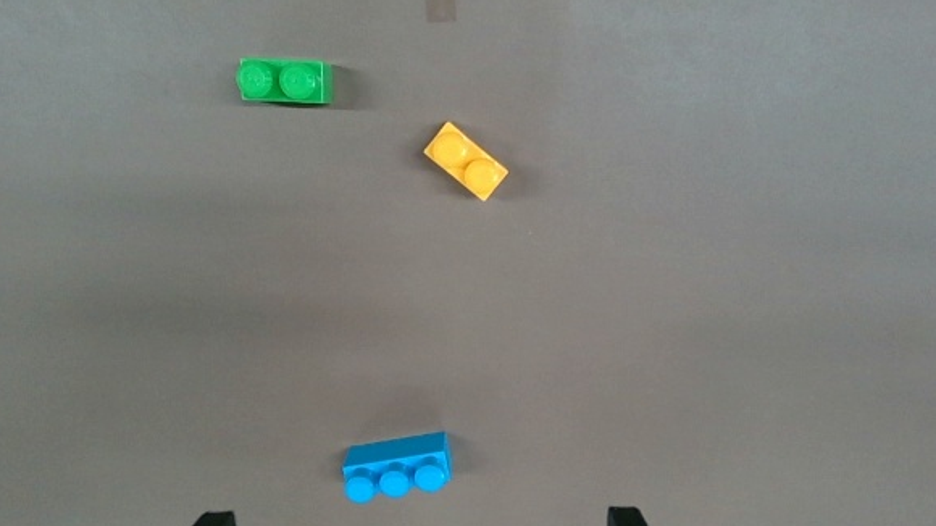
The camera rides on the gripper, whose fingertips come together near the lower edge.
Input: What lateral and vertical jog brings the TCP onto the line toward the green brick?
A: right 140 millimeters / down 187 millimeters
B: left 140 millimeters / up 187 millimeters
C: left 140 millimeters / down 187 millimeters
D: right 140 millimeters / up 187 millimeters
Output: B: left 140 millimeters / up 187 millimeters
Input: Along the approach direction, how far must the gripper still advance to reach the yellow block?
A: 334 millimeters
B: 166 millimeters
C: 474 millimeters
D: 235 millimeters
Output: A: 334 millimeters
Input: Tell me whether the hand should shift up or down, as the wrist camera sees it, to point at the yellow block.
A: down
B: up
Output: B: up
